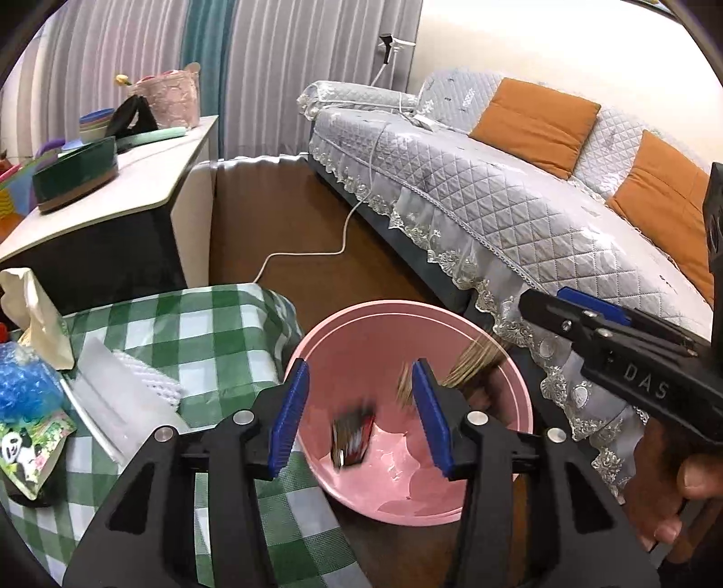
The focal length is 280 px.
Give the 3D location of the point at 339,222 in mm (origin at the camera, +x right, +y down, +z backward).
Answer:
(-90, -289, -1078)

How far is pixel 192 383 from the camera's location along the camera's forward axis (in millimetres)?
174

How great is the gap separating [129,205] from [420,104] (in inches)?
70.73

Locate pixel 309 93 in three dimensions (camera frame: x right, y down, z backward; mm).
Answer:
(-299, -1157, -1273)

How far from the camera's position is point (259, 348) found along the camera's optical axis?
0.214m

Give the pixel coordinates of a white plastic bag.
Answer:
(118, 393)

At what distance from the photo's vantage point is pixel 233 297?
0.828ft

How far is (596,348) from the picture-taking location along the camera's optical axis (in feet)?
0.248

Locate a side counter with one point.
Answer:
[115,185]

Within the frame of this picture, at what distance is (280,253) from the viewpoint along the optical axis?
853 millimetres

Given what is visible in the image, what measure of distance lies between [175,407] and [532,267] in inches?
20.70

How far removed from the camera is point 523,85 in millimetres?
789

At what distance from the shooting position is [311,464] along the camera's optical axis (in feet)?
0.542

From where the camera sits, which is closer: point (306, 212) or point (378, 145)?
point (378, 145)

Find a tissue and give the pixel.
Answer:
(32, 308)

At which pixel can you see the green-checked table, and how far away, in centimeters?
(217, 326), 22.0 centimeters

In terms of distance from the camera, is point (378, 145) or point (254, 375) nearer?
point (254, 375)

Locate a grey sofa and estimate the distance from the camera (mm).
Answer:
(519, 203), 426 mm

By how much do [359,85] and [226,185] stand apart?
38.08 inches

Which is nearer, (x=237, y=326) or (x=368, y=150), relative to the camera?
(x=237, y=326)

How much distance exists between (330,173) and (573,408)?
4.152 feet

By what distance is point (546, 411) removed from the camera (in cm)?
44.3

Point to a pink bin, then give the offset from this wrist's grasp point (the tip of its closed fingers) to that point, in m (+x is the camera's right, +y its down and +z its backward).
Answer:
[361,326], offset (0.000, 0.002, -0.194)
